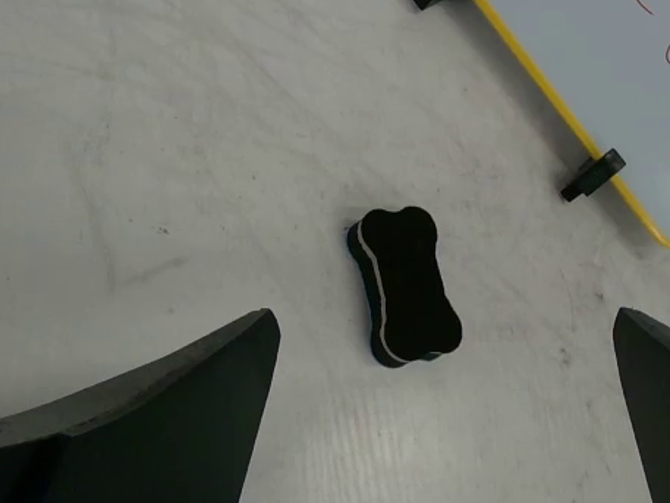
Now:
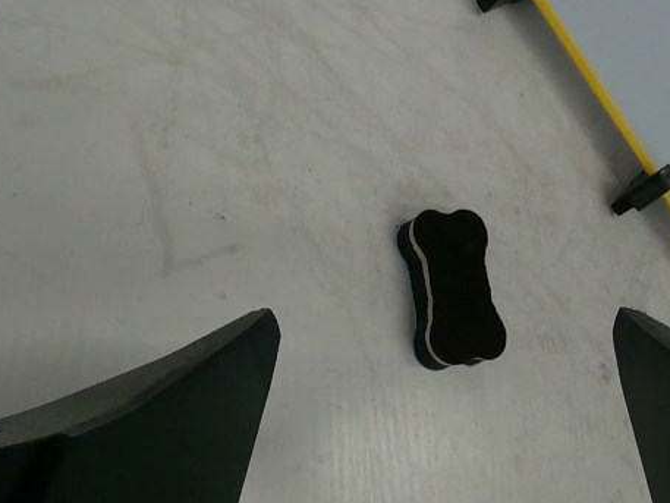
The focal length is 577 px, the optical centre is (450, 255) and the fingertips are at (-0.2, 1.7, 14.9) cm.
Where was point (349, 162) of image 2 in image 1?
[294, 167]
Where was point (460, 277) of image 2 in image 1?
[412, 273]
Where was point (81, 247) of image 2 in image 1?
[18, 271]
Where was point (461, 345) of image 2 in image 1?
[416, 341]
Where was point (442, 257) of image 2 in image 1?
[391, 255]
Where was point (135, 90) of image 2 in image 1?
[65, 108]
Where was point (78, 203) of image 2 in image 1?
[11, 226]
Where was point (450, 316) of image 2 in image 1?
[404, 313]
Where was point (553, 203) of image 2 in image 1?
[503, 194]
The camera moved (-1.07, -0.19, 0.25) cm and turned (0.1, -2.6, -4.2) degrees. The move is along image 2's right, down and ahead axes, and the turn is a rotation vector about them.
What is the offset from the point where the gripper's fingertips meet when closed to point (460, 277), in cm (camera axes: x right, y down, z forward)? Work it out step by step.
Match in image 1: (412, 273)
Lens distortion: small
Without the rotation = (412, 273) rotated by (-0.1, 2.6, 4.2) degrees = (437, 272)
Shift in x = 437 - 460 = -23 px
Pixels from centre = 437 - 450 = -13 px
Depth = (focal length * move right - pixels from centre * move ahead) / shift = (577 * (-1.07) - (-13) * 0.25) / (-23) = (-617.39 - (-3.25)) / (-23) = -614.14 / (-23) = 26.7 cm
Right of the camera = (x - centre x) * depth / focal length = (460 - 450) * 26.7 / 577 = 0.5 cm
Down from the camera = (y - centre y) * depth / focal length = (277 - 255) * 26.7 / 577 = 1.0 cm
Offset = (right, down, depth) - fingertips = (0.5, 1.0, 26.7) - (-0.2, 1.7, 14.9) = (0.7, -0.7, 11.8) cm
Is that point where the fingertips would close? no
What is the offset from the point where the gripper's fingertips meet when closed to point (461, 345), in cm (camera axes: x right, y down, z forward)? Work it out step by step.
Match in image 1: (416, 341)
Lens distortion: small
Without the rotation = (416, 341) rotated by (-0.1, 2.6, 4.2) degrees = (436, 340)
Shift in x = 436 - 461 = -25 px
Pixels from centre = 436 - 450 = -14 px
Depth = (focal length * move right - pixels from centre * move ahead) / shift = (577 * (-1.07) - (-14) * 0.25) / (-25) = (-617.39 - (-3.5)) / (-25) = -613.89 / (-25) = 24.6 cm
Right of the camera = (x - centre x) * depth / focal length = (461 - 450) * 24.6 / 577 = 0.5 cm
Down from the camera = (y - centre y) * depth / focal length = (345 - 255) * 24.6 / 577 = 3.8 cm
Offset = (right, down, depth) - fingertips = (0.5, 3.8, 24.6) - (-0.2, 1.7, 14.9) = (0.7, 2.1, 9.7) cm
Is that point where the fingertips would close? no
